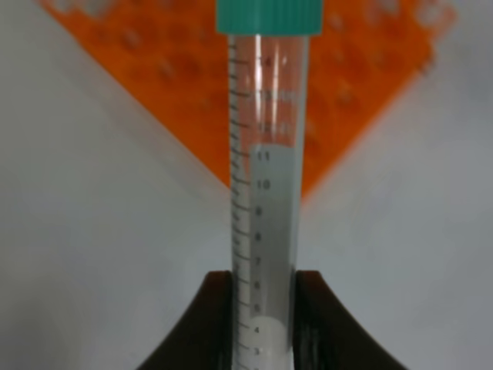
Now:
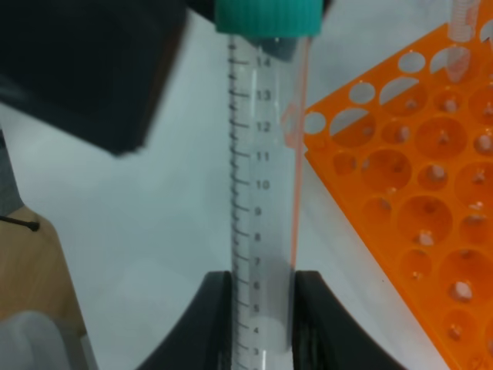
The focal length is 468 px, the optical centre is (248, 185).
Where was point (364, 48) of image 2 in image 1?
out of view
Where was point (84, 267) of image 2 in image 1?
out of view
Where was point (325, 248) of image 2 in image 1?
[133, 142]
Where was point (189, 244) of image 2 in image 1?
[2, 171]
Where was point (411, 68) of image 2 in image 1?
out of view
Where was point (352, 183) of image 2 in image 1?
[141, 76]
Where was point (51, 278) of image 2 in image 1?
out of view
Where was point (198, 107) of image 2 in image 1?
out of view
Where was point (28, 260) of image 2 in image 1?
out of view
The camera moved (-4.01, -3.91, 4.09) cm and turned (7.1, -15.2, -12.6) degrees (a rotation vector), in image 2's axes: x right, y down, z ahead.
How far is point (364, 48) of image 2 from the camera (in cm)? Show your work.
In image 1: out of view, so can't triangulate
Depth: about 37.4 cm
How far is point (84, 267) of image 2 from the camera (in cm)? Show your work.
In image 1: out of view, so can't triangulate
Depth: about 38.5 cm
